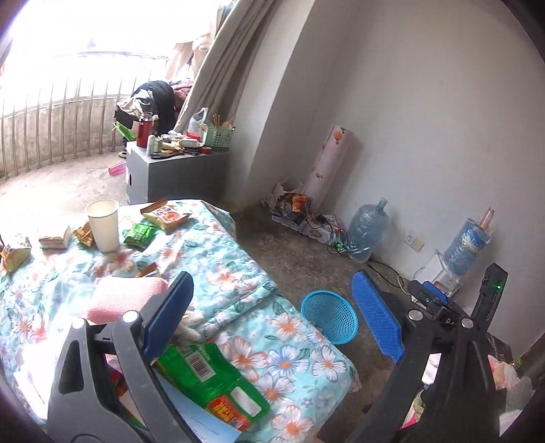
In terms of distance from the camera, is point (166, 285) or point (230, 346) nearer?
point (166, 285)

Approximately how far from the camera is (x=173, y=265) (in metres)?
0.35

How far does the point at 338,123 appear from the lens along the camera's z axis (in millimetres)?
1530

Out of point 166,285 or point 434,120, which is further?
point 434,120

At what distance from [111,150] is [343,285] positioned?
8.056 feet

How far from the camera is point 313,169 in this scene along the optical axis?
1.54 metres

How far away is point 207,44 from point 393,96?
5.191ft

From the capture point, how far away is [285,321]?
0.35 meters

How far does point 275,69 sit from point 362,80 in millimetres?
757

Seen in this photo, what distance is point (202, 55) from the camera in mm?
1374

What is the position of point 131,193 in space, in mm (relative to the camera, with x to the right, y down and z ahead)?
(-874, -140, 1058)

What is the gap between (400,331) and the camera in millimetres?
62

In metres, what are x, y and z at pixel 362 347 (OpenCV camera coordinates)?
(0.450, 0.665, 0.847)

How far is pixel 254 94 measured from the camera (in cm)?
120.1

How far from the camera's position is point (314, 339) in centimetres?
32.9

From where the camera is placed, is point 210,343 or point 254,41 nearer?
point 210,343

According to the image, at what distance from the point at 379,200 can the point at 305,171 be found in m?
0.68
